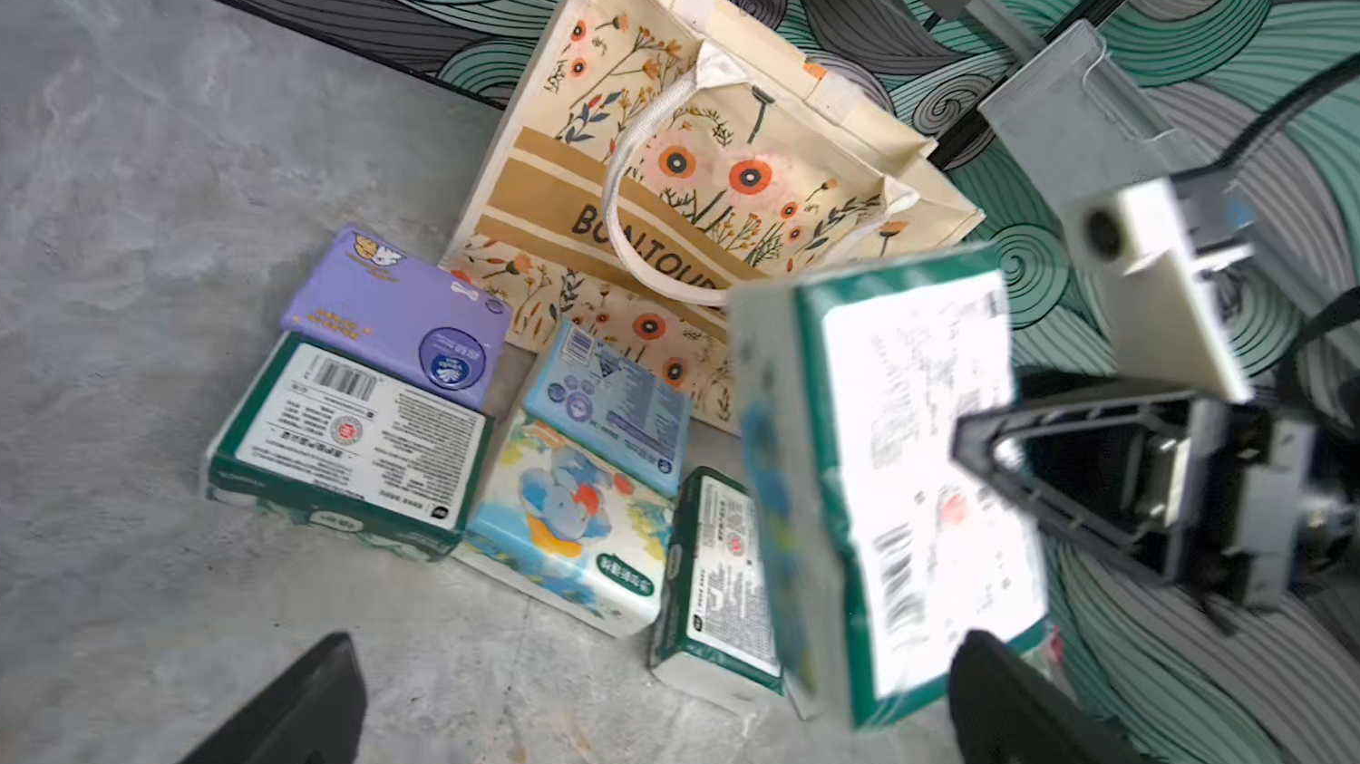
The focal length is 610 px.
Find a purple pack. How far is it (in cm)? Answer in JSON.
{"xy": [381, 304], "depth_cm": 41.6}
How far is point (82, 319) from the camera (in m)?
0.365
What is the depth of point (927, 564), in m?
0.203
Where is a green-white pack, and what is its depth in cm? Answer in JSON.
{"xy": [877, 346], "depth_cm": 19.7}
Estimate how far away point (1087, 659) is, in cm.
75.1
